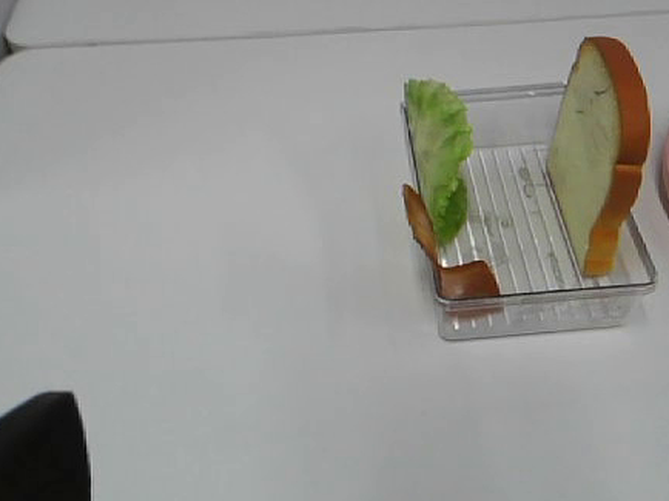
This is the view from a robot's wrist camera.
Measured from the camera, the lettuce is 49.3 cm away.
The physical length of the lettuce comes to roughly 10.2 cm.
